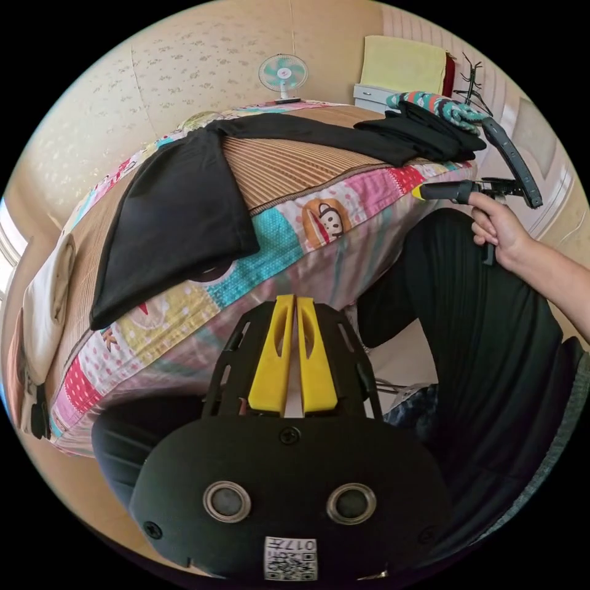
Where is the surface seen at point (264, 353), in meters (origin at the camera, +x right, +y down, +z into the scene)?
(-0.015, 0.025, 0.080)

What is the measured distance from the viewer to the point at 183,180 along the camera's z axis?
239mm

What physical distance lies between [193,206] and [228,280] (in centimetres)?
13.7

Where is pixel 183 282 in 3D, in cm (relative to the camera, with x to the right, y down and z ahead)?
(-12.2, -2.1, 16.1)

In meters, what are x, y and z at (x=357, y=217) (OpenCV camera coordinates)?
(0.085, -0.118, 0.218)

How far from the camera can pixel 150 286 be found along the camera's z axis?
0.482ft

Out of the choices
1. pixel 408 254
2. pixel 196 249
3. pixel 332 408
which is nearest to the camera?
pixel 332 408

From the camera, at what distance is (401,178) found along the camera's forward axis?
0.812 ft

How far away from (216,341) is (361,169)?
34.6 centimetres

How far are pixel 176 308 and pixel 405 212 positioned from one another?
0.401 meters

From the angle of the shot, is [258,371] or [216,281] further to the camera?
[216,281]

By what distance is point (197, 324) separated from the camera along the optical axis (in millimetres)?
175

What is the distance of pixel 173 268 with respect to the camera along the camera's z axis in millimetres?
155

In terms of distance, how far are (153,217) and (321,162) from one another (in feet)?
0.967

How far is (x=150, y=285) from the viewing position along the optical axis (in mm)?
147

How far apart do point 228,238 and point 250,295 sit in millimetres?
67

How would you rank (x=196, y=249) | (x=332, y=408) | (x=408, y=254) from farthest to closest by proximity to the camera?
(x=408, y=254) → (x=196, y=249) → (x=332, y=408)

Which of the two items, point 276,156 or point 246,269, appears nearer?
point 246,269

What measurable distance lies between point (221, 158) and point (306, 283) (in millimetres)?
336

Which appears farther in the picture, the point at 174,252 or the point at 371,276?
the point at 371,276

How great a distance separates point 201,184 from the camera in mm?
224

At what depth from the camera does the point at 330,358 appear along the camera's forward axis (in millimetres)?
79

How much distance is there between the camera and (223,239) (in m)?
0.168
